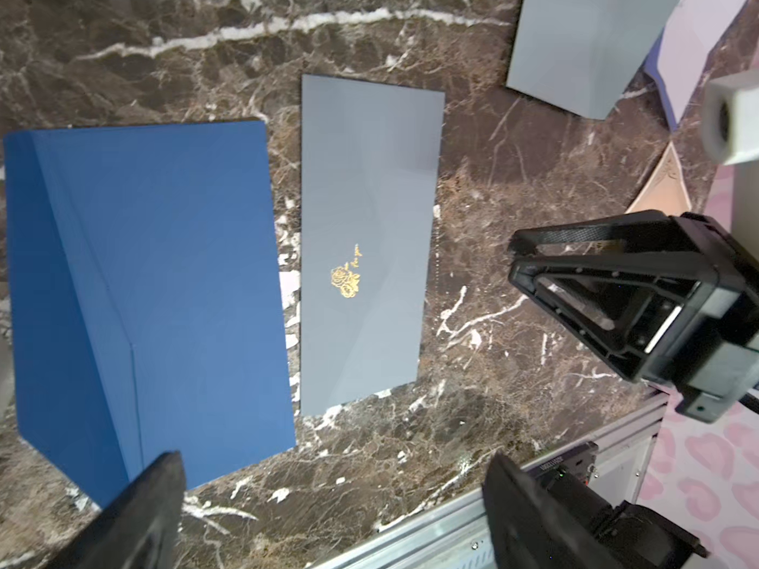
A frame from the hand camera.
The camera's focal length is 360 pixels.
Prompt: Say someone nudges the blue envelope at (151,292) straight away from the middle of the picture. Would it slide right or left?
Response: left

Prompt: If a laser pointer held at the grey envelope at (365,247) put its dot on the blue envelope at (151,292), in which direction across the image was it shining, right or left?
Response: left

